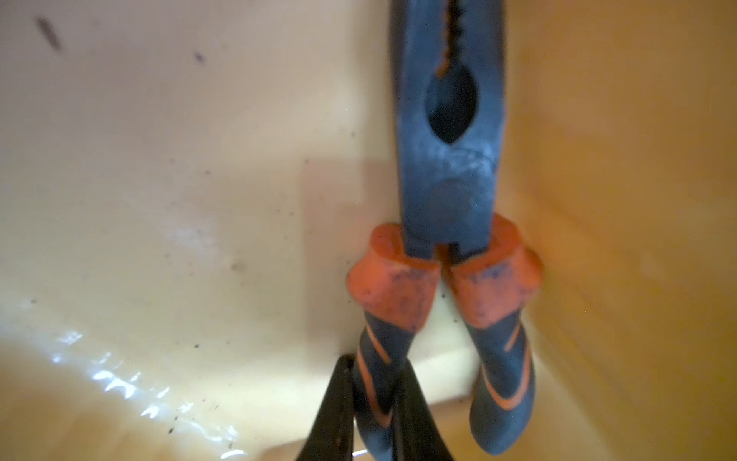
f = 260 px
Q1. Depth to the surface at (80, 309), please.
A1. 0.072 meters.

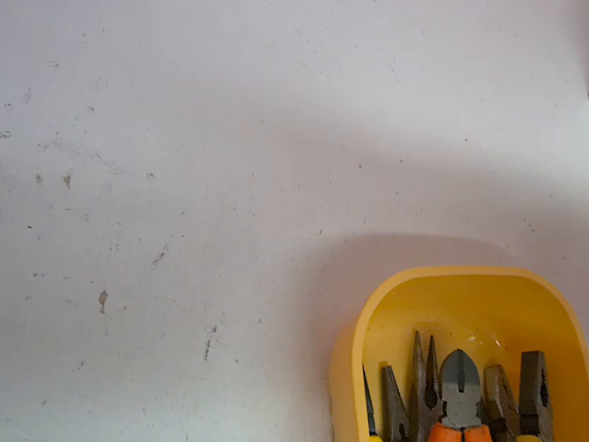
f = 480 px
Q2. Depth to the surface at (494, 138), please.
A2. 0.388 meters.

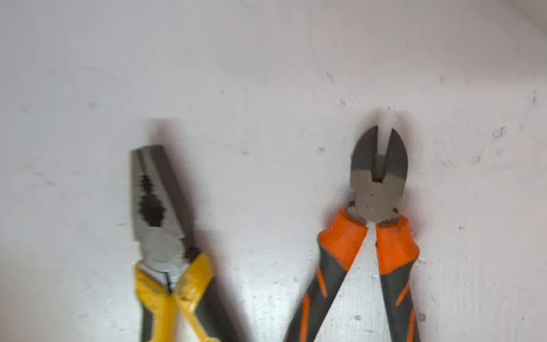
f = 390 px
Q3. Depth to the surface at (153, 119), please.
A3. 0.198 meters.

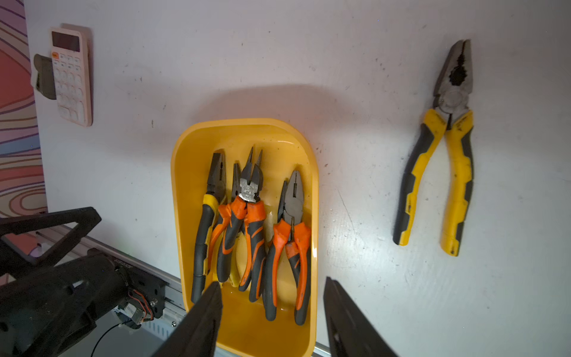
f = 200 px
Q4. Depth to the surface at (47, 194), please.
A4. 0.434 meters.

